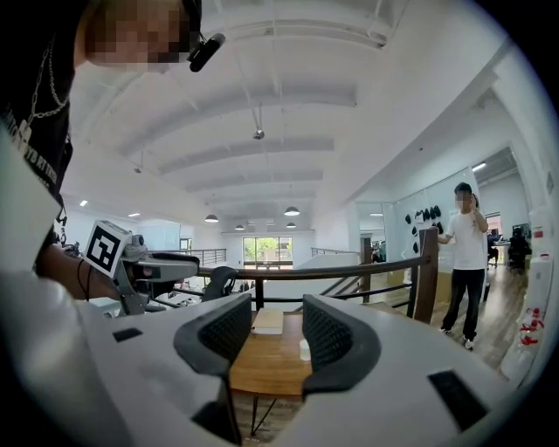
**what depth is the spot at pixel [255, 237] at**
The spot at pixel [255, 237] appears at a camera distance of 587.4 cm.

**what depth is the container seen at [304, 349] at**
The container seen at [304, 349] appears at a camera distance of 39.5 cm.

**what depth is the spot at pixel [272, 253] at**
The spot at pixel [272, 253] appears at a camera distance of 575.7 cm.

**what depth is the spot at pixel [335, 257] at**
The spot at pixel [335, 257] appears at a camera distance of 233.6 cm.

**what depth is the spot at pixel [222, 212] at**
The spot at pixel [222, 212] appears at a camera distance of 588.0 cm.

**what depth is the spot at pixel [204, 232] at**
The spot at pixel [204, 232] appears at a camera distance of 543.7 cm.

